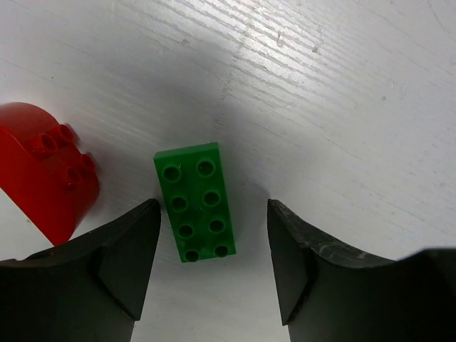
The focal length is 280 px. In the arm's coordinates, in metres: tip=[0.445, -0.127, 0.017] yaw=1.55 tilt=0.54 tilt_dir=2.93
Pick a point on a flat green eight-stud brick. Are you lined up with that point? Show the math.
Flat green eight-stud brick: at (196, 201)
Going straight down, the gripper lands at: (212, 205)
Error right in the picture ≈ -0.008 m
Error up in the picture ≈ 0.006 m
Picture right, in the arm's axes = (cos(yaw), sin(yaw)) = (cos(1.55), sin(1.55)) = (0.021, 1.000)
Picture up, in the arm's axes = (-sin(yaw), cos(yaw)) = (-1.000, 0.021)
Move = error right × picture right + error up × picture up = -0.008 × (0.021, 1.000) + 0.006 × (-1.000, 0.021) = (-0.006, -0.008) m
New position = tip + move = (0.445, -0.127) + (-0.006, -0.008) = (0.439, -0.135) m
Length of the move = √((-0.006)² + (-0.008)²) = 0.010 m
Lined up (within 0.02 m)? 0.010 < 0.02, so yes
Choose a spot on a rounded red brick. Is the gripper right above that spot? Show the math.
Rounded red brick: at (46, 171)
Going straight down, the gripper lands at: (212, 205)
Error right in the picture ≈ -0.068 m
Error up in the picture ≈ 0.031 m
Picture right, in the arm's axes = (cos(yaw), sin(yaw)) = (cos(1.55), sin(1.55)) = (0.021, 1.000)
Picture up, in the arm's axes = (-sin(yaw), cos(yaw)) = (-1.000, 0.021)
Move = error right × picture right + error up × picture up = -0.068 × (0.021, 1.000) + 0.031 × (-1.000, 0.021) = (-0.032, -0.067) m
New position = tip + move = (0.445, -0.127) + (-0.032, -0.067) = (0.413, -0.194) m
Length of the move = √((-0.032)² + (-0.067)²) = 0.074 m
Lined up (within 0.02 m)? 0.074 ≥ 0.02, so no
